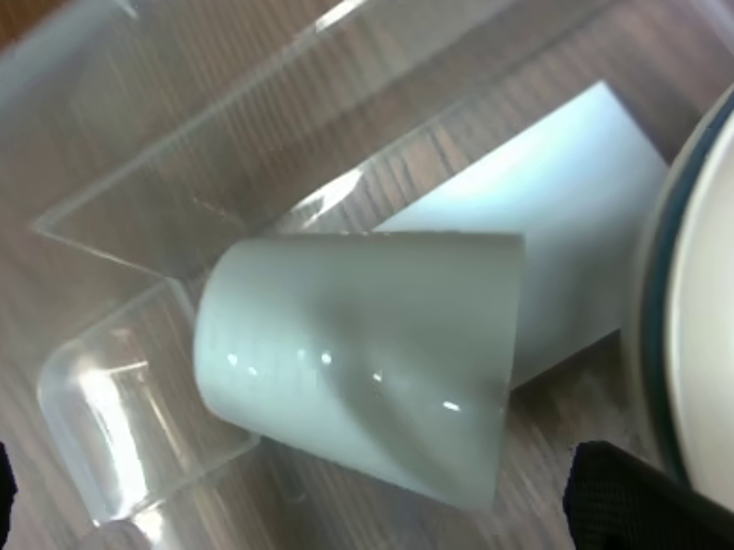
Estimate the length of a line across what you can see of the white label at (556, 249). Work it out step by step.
True span ≈ 7.3 cm
Edge pixels: (492, 150), (610, 332)
Apparent span = √((610 − 492)² + (332 − 150)²) = 217 px
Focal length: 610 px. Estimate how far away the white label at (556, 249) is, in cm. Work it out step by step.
Depth = focal length × true span ÷ apparent span = 610 × 7.3 ÷ 217 = 20.5 cm
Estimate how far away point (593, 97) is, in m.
0.210
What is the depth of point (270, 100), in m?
0.240
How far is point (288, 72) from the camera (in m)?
0.240
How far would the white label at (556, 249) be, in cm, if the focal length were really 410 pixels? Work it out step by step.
Depth = focal length × true span ÷ apparent span = 410 × 7.3 ÷ 217 = 13.8 cm
